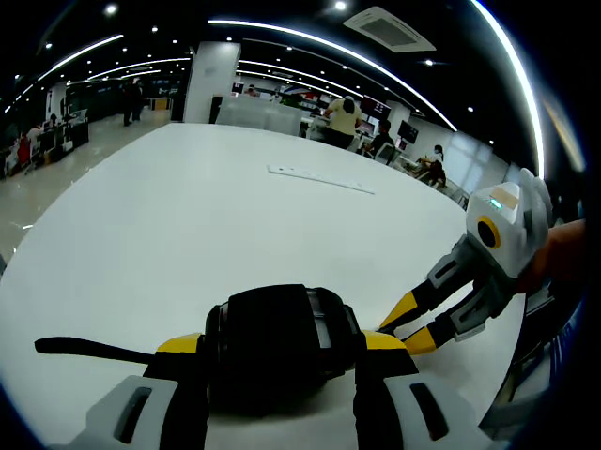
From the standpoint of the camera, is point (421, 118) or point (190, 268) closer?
point (190, 268)

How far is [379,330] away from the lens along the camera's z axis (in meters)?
0.171

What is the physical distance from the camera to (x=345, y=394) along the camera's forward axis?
4.66 inches

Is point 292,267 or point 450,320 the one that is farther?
point 292,267

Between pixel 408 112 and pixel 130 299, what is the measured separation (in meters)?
8.007

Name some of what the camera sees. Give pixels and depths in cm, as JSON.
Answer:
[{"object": "case", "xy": [277, 352], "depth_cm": 6.9}]

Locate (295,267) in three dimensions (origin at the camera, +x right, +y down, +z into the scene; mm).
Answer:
(6, 32, 218)

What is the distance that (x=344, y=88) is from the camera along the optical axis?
5.108 metres

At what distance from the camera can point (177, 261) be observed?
0.587ft

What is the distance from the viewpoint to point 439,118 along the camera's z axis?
4112mm

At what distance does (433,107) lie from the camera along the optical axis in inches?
141.43

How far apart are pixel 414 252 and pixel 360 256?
147 mm

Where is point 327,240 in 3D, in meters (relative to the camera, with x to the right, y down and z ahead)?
(0.052, 0.003, 0.273)

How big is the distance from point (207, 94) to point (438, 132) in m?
7.135

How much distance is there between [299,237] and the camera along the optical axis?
0.261m

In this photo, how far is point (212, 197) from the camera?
0.284m

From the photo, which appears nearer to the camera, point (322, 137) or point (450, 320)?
point (450, 320)

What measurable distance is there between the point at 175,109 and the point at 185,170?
6.041 m
